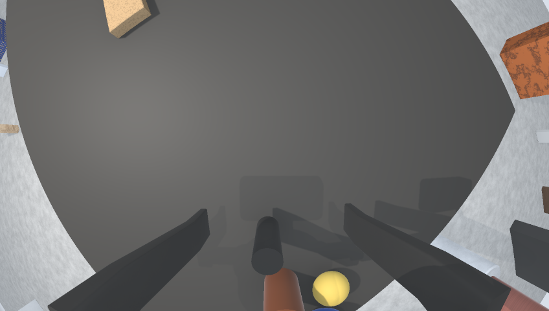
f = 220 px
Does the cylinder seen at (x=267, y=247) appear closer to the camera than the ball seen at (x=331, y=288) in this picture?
Yes.
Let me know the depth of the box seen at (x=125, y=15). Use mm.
186 mm from the camera.
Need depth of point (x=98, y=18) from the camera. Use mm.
About 205 mm from the camera.
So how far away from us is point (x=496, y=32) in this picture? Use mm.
879 mm.
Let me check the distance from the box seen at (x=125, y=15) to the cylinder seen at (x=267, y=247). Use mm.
It comes to 288 mm.
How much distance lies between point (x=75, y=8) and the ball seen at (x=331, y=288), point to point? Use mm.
The distance is about 526 mm.
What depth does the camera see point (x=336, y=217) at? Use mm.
221 mm, roughly.
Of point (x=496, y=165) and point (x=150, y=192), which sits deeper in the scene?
The farther one is point (x=496, y=165).
